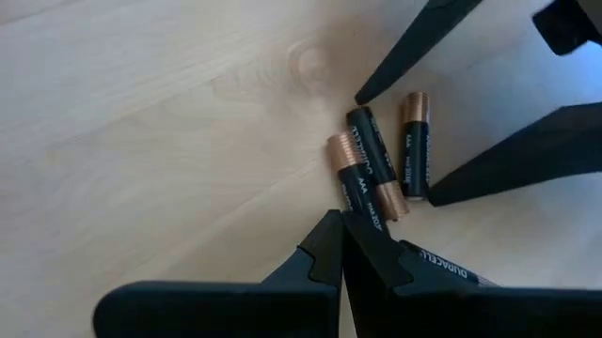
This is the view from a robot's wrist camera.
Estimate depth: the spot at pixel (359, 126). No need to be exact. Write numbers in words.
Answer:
One hundred thirteen millimetres.
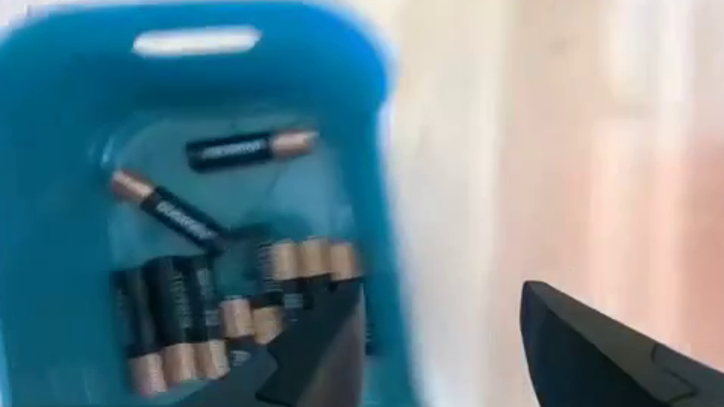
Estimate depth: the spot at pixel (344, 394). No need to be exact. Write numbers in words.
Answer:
Seventy-nine millimetres.
